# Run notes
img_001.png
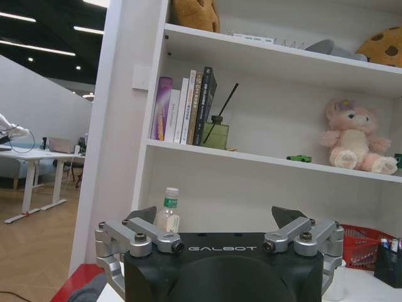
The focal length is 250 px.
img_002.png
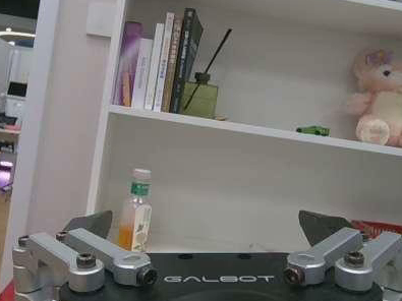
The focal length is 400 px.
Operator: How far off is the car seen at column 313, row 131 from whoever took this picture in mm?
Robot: Roughly 1001 millimeters
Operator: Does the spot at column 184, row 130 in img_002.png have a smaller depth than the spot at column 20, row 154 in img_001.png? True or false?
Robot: True
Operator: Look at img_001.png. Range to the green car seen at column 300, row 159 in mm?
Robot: Roughly 820 millimeters
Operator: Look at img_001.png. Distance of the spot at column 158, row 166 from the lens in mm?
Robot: Roughly 974 millimeters
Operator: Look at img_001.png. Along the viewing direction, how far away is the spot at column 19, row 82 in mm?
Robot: Roughly 4177 millimeters
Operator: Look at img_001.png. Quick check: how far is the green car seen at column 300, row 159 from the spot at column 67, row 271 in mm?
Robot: Roughly 1930 millimeters
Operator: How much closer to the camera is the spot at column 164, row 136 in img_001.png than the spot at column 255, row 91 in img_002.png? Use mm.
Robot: 371 millimeters
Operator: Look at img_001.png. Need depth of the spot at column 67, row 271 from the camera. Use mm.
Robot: Roughly 1881 millimeters
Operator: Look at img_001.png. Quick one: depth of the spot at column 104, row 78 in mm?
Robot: Roughly 945 millimeters
